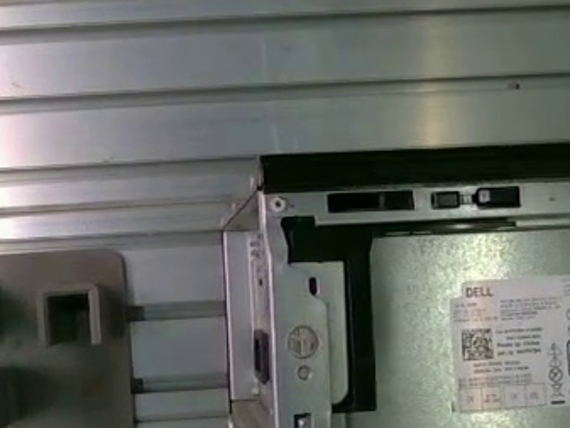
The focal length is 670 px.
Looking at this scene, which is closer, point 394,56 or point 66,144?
point 66,144

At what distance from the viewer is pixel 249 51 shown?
0.387m

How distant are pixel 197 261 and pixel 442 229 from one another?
0.580 ft

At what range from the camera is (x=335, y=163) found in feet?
0.692

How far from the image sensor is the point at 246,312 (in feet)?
1.171

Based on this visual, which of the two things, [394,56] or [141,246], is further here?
[394,56]

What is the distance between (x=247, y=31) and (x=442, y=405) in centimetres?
24.7

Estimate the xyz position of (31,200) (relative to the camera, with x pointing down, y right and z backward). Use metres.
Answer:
(-0.008, -0.141, -0.358)

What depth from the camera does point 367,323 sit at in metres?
0.206

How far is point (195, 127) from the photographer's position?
377 mm

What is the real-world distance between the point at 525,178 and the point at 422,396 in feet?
0.247

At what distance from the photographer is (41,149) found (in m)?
0.362

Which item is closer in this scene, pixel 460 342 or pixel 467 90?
pixel 460 342

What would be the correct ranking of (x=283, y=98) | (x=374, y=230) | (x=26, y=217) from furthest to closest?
(x=283, y=98) > (x=26, y=217) > (x=374, y=230)

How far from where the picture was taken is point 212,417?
1.180 ft

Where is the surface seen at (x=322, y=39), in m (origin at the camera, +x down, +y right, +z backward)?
(-0.098, 0.020, -0.395)

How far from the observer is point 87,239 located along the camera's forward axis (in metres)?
0.360

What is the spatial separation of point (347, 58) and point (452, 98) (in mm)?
64

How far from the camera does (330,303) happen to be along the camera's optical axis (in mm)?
204

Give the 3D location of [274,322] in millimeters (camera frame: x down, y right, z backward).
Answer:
(32, -3, -199)

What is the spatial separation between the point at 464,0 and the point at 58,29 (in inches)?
9.15

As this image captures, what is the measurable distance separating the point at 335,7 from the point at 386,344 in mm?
240

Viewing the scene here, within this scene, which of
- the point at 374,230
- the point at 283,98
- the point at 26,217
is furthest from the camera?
the point at 283,98
